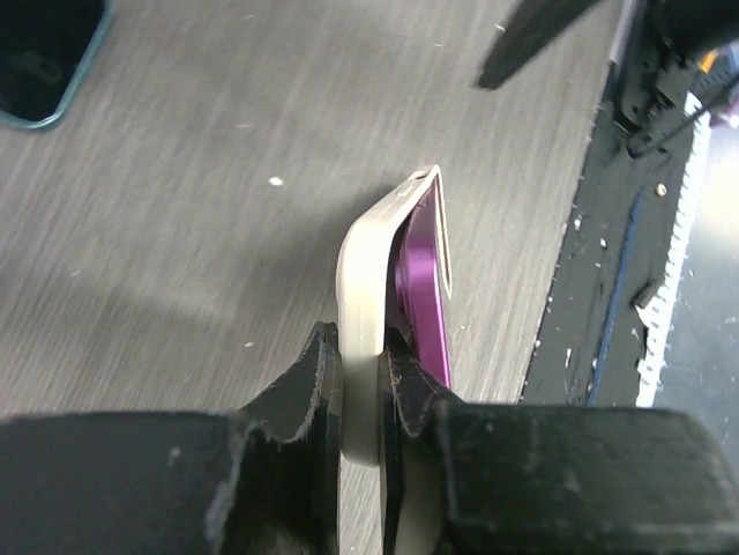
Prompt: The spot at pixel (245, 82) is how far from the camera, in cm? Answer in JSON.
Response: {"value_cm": 21.8}

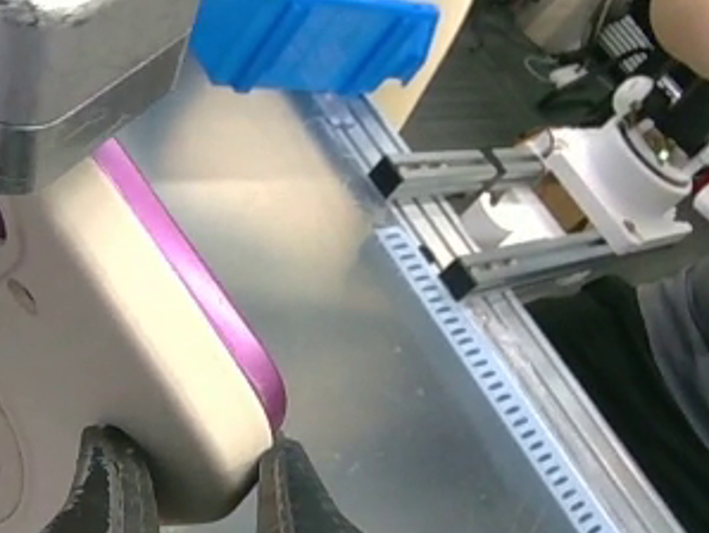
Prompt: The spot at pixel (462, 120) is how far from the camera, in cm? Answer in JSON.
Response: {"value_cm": 299.3}

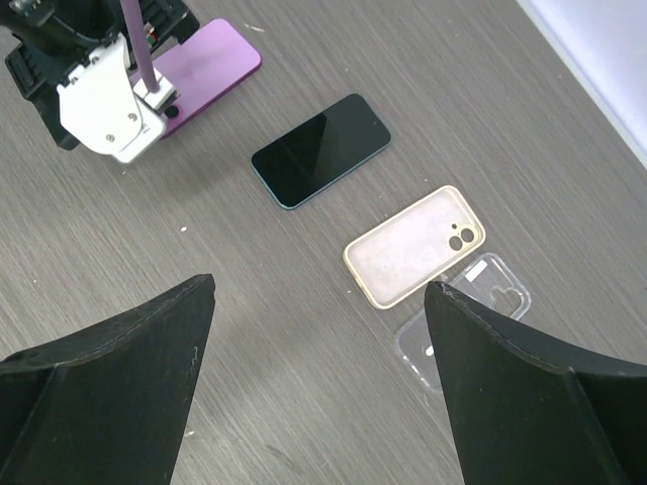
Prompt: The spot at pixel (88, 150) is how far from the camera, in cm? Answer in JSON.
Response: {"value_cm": 38.0}

